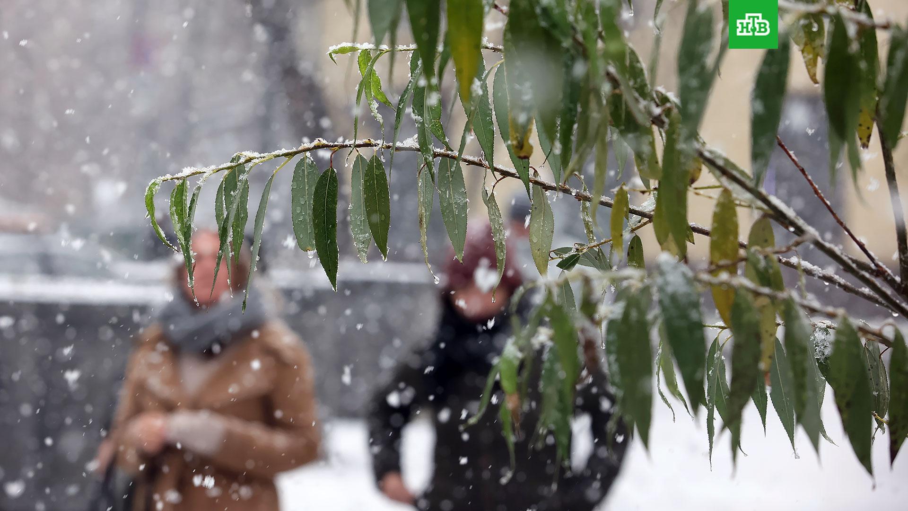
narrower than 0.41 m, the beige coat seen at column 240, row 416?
No.
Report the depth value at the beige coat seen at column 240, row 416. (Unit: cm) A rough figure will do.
The depth is 257 cm.
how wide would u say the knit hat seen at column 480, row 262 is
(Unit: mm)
217 mm wide.
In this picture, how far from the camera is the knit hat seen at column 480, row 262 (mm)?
That's 2828 mm.
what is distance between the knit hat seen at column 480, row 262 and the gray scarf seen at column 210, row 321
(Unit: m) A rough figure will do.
0.81 m or so.
